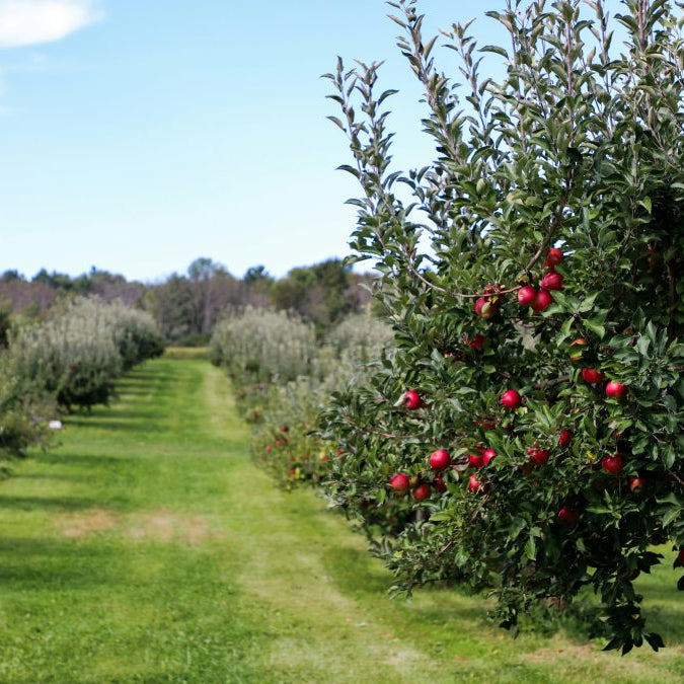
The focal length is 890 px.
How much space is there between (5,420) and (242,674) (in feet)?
24.8

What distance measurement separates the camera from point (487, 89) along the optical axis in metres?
4.91

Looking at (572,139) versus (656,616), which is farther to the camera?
(656,616)

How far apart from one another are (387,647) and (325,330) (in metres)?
44.2

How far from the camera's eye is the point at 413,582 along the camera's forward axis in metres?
5.15

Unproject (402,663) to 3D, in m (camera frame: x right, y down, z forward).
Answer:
(0.63, 3.35, 9.34)

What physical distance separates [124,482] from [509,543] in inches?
639

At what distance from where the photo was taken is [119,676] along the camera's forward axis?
9055 mm

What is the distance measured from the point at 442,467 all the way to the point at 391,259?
1140mm

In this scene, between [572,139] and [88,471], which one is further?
[88,471]

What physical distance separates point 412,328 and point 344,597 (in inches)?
319

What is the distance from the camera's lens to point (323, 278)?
66.8 m

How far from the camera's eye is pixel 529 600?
200 inches

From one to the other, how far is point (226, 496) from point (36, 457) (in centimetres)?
616

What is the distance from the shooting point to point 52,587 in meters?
12.1

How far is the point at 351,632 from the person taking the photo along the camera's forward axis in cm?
1040

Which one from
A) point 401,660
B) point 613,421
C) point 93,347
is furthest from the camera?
point 93,347

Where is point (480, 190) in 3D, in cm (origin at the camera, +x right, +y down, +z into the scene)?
(67, -74, 435)

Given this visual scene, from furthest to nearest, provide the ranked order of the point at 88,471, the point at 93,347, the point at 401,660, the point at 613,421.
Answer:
1. the point at 93,347
2. the point at 88,471
3. the point at 401,660
4. the point at 613,421

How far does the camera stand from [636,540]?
456 centimetres

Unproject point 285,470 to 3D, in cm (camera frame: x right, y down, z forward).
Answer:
(-101, 228, 1585)

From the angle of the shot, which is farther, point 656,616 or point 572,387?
point 656,616

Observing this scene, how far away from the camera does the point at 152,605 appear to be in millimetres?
11438
